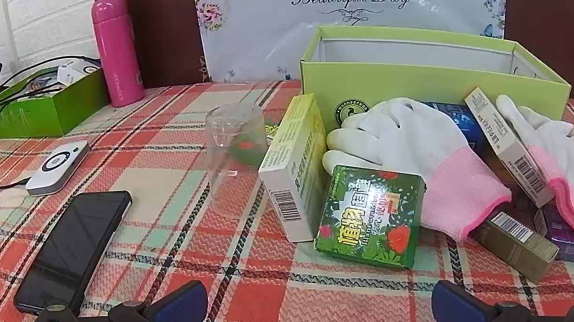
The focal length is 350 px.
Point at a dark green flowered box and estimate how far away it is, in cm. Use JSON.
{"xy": [371, 218], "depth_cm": 22.6}
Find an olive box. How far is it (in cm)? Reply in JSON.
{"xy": [518, 242], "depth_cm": 21.3}
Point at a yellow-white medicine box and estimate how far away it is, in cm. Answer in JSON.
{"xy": [295, 162], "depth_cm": 23.6}
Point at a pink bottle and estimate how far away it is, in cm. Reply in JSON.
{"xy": [118, 51], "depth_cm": 47.5}
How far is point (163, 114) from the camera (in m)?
0.450
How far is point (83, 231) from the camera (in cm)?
25.6
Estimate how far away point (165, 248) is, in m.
0.252
